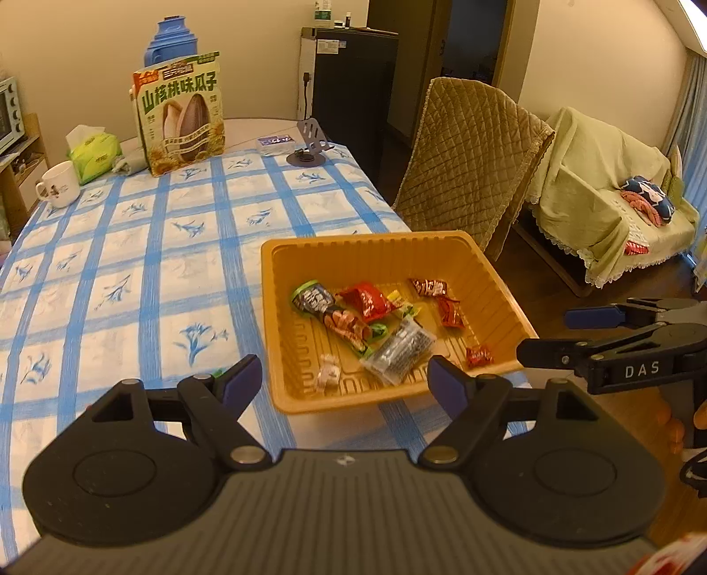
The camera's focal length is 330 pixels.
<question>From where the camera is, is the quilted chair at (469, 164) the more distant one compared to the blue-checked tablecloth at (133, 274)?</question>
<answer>yes</answer>
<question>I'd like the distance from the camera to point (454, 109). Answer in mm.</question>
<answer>roughly 842 mm</answer>
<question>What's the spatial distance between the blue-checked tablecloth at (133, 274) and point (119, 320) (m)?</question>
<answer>roughly 0.086 m</answer>
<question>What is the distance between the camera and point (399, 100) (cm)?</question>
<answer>roughly 276.2 cm</answer>
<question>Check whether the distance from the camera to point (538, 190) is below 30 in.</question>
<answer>no</answer>
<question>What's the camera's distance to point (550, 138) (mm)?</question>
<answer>roughly 633 mm</answer>
